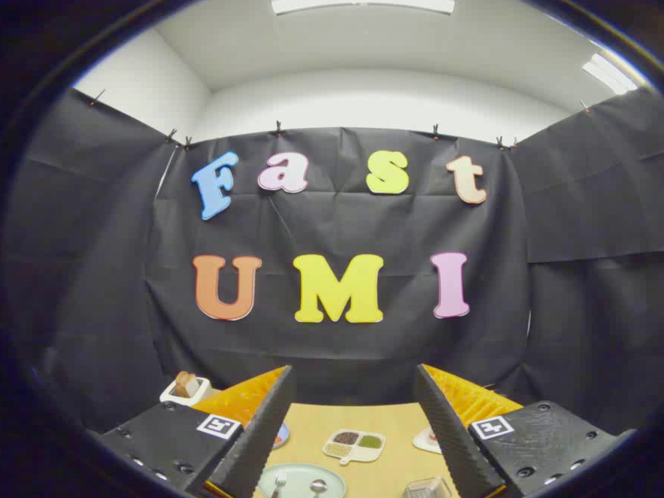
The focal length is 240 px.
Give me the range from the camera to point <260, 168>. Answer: approximately 1078mm
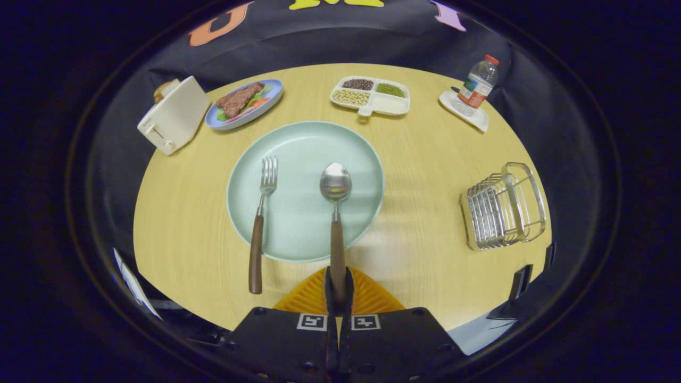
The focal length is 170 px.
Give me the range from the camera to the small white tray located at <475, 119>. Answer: approximately 291mm
